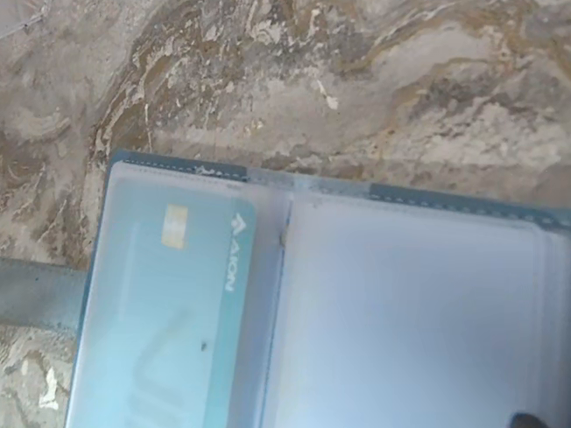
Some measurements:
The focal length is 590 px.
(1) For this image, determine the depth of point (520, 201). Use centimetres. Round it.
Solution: 13
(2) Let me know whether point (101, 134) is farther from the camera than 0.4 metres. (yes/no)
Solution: No
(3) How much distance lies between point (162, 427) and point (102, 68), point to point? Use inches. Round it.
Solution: 5
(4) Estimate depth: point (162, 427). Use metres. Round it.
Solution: 0.16
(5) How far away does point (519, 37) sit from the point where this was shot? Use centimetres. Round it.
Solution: 13
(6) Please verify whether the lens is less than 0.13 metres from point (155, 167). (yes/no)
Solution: No
